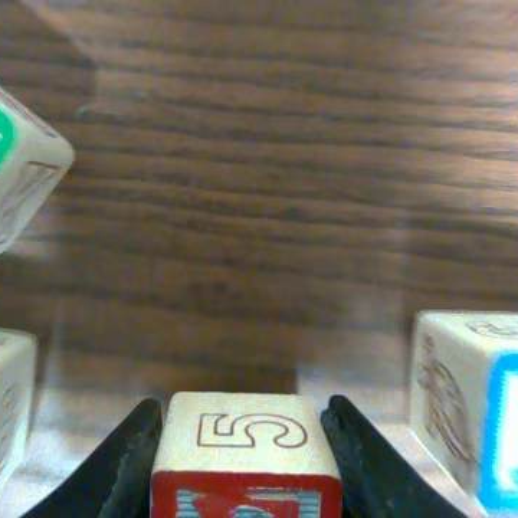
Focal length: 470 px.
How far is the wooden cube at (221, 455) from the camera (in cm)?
7.8
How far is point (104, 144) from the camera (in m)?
0.10
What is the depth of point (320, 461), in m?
0.08
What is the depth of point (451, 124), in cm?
10.5
